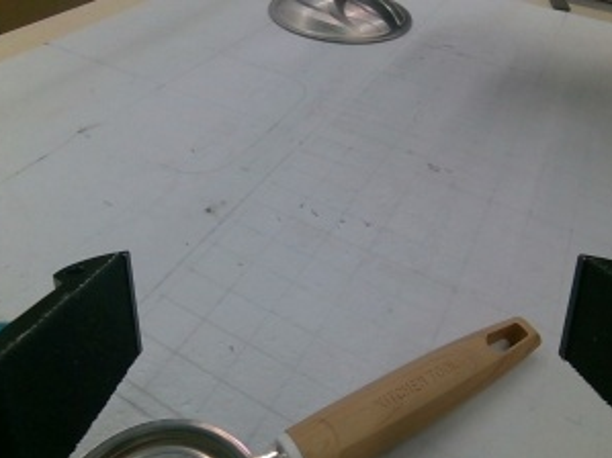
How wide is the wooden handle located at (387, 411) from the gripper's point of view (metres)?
0.02 metres

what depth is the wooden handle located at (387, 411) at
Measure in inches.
6 inches

